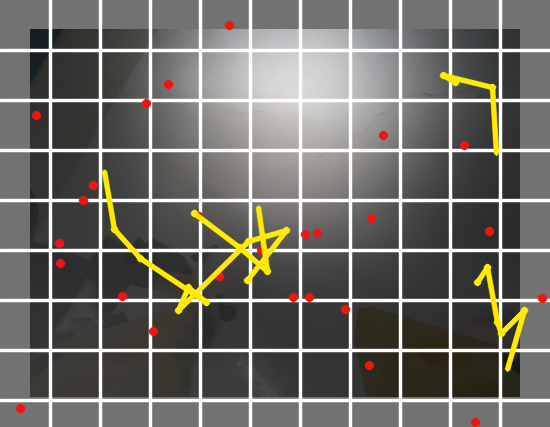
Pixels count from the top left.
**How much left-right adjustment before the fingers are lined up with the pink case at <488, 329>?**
right: 5.2 in

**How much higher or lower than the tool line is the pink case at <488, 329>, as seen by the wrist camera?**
down: 3.0 in

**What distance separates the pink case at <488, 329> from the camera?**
7.3 in

